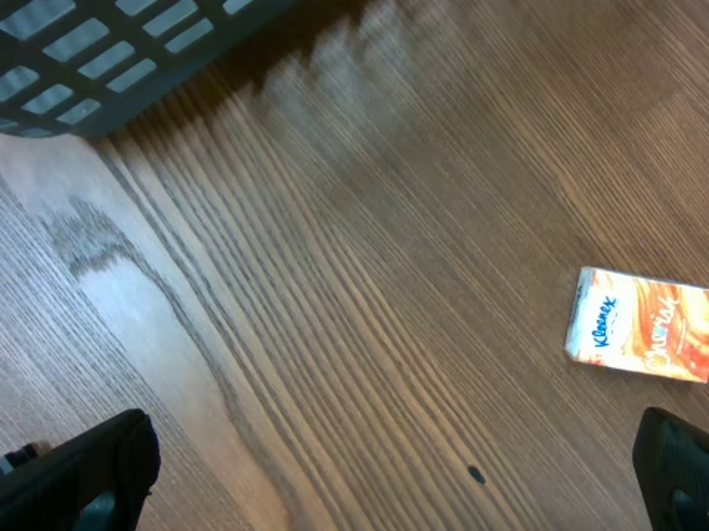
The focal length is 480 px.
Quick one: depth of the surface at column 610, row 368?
~27.2 cm.
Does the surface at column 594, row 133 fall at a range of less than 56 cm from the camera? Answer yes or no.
Yes.
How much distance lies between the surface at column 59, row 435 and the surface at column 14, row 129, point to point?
~18.5 cm.
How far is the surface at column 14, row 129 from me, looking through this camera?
~25.3 cm.
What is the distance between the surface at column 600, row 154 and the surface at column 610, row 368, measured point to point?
~12.9 cm.
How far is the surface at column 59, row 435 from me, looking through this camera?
~31.3 cm.
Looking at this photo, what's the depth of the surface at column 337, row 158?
~29.5 cm.
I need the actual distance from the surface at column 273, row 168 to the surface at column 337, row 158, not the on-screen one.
~4.0 cm.
